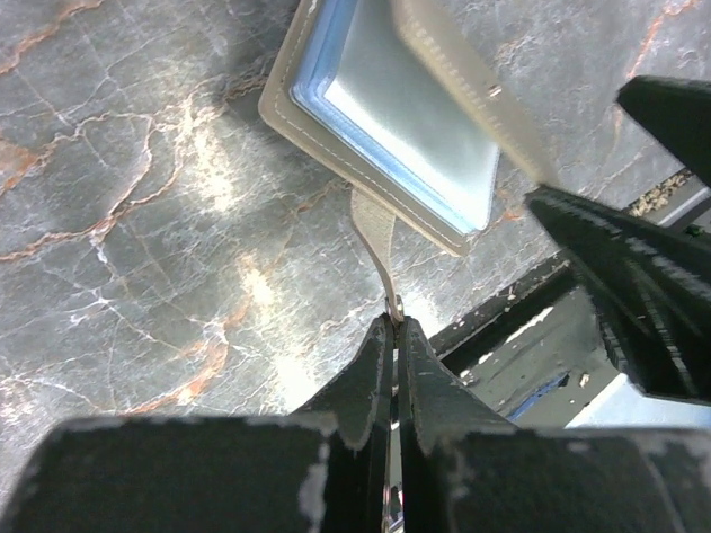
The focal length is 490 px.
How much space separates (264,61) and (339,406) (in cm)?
12.4

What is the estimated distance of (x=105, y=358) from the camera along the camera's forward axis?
0.16 m

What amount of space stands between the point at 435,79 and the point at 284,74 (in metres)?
0.05

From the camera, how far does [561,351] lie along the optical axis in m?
0.32

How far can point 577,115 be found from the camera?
0.26m

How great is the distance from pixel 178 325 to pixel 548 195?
5.19 inches

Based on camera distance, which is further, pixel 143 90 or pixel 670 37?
pixel 670 37

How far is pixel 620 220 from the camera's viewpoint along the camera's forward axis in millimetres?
134

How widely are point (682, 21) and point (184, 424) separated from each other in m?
0.38

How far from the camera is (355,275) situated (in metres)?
0.21

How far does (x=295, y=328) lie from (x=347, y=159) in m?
0.08

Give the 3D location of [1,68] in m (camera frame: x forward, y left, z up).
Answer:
(0.131, 0.088, 0.050)

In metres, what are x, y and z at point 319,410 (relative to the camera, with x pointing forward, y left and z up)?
(0.082, 0.006, -0.024)

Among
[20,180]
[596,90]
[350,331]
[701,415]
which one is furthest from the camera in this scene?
[701,415]

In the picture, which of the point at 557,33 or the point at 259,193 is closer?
the point at 259,193

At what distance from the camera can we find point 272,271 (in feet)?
0.61

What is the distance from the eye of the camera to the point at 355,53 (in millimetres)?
146

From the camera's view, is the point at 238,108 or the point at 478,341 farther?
the point at 478,341

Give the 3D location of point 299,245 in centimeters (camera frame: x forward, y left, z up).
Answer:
(19.0, 2.1, 0.8)

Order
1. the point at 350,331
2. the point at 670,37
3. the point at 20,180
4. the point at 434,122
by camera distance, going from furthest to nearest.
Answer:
the point at 670,37 → the point at 350,331 → the point at 434,122 → the point at 20,180

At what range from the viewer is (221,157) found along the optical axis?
0.543 feet

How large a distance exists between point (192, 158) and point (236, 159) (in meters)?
0.01

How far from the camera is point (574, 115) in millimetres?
257
